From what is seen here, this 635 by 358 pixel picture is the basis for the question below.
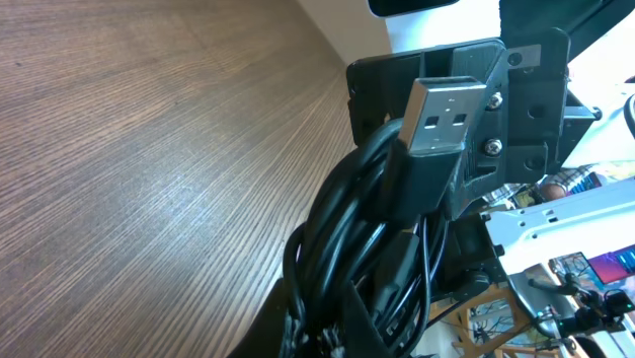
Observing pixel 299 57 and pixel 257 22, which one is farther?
pixel 299 57

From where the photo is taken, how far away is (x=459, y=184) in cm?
12.5

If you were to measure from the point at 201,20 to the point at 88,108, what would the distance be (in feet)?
0.80

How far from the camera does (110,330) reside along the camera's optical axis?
8.30 inches

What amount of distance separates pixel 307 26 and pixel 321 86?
0.653ft

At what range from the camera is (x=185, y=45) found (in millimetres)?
403

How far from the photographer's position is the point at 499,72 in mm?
133

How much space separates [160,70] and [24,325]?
260 mm

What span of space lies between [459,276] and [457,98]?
37.5cm

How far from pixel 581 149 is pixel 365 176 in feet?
0.83

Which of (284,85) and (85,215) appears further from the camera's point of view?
(284,85)

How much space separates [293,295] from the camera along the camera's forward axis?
0.262ft

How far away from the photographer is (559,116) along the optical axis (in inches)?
5.87

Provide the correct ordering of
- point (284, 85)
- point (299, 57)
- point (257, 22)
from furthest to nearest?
1. point (299, 57)
2. point (257, 22)
3. point (284, 85)

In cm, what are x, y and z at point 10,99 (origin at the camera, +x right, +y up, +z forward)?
(-21.7, 5.6, 22.9)

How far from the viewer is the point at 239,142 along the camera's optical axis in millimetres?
393

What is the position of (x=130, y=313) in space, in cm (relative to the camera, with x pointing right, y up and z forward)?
(-12.9, -9.3, 22.3)

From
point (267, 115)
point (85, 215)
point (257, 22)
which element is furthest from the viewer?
point (257, 22)

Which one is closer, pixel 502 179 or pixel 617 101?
pixel 502 179

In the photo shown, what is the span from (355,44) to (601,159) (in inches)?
25.60

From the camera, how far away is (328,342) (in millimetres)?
83

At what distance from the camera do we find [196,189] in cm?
31.5

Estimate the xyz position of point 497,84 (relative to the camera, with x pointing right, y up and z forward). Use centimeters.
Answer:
(7.5, 3.9, 13.6)
